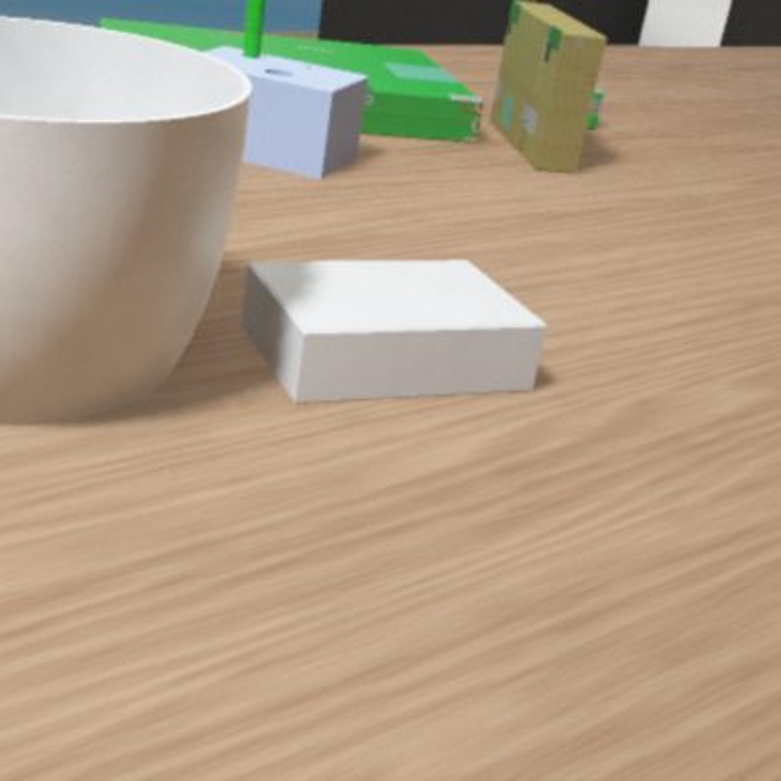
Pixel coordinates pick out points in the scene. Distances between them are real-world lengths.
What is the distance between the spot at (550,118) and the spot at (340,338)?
31 cm
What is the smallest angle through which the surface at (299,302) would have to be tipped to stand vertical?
89°
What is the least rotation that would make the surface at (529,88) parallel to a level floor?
90°
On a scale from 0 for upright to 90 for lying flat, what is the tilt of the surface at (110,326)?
13°
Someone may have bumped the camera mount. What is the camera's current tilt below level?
25°
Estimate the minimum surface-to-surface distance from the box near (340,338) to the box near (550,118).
23 cm
